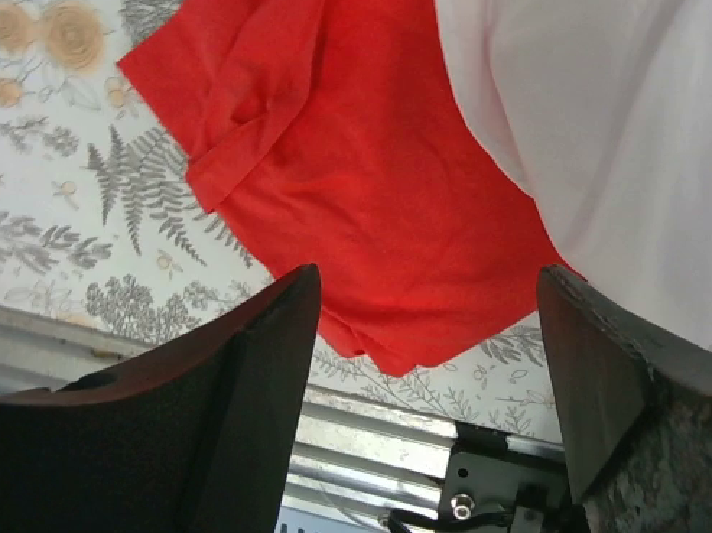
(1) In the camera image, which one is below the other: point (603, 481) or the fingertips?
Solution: point (603, 481)
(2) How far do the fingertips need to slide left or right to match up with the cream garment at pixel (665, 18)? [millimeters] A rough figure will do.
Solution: 93 millimetres right
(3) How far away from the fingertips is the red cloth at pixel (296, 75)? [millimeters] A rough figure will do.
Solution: 168 millimetres
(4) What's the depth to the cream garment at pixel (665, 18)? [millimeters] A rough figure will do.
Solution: 222 millimetres
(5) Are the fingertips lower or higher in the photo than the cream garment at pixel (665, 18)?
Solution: lower
